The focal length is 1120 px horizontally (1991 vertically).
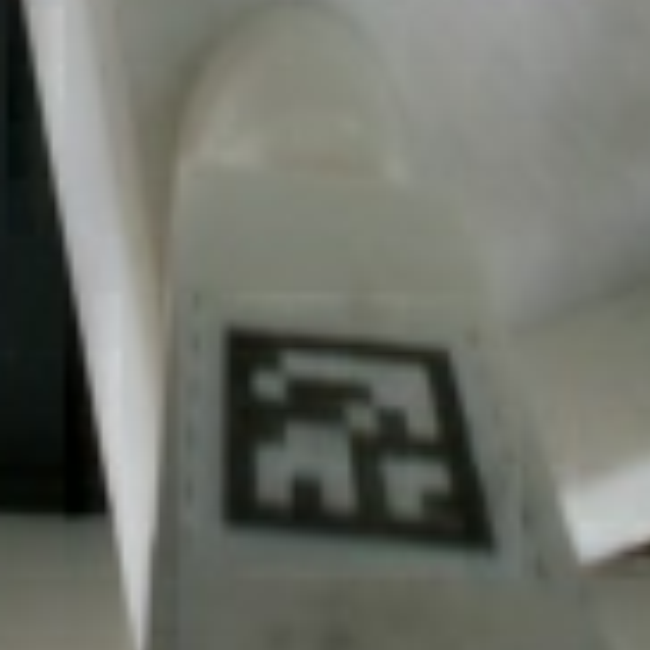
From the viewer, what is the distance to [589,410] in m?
0.151

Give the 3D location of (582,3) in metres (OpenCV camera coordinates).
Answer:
(0.035, -0.025, 0.156)

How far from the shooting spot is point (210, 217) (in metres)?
0.112

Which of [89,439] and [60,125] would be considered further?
[89,439]

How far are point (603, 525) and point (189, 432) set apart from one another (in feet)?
0.235

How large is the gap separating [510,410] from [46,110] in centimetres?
5.5

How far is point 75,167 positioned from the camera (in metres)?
0.124

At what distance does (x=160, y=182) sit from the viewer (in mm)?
153

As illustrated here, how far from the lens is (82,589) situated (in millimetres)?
158

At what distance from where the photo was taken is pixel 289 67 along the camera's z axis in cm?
13.8

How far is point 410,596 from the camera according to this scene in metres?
0.079

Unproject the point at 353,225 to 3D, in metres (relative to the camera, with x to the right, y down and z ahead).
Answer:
(0.003, -0.006, 0.115)

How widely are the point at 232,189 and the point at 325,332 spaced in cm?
2.0

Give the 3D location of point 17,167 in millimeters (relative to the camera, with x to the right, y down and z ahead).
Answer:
(-42, -12, 153)

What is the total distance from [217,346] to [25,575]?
0.071m

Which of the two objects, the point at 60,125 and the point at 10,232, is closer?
the point at 60,125

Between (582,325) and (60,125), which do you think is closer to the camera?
(60,125)

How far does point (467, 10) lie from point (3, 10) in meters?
0.063

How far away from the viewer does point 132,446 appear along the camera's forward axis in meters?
0.133

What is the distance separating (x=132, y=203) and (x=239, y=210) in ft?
0.096

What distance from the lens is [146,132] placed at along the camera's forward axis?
0.497 ft
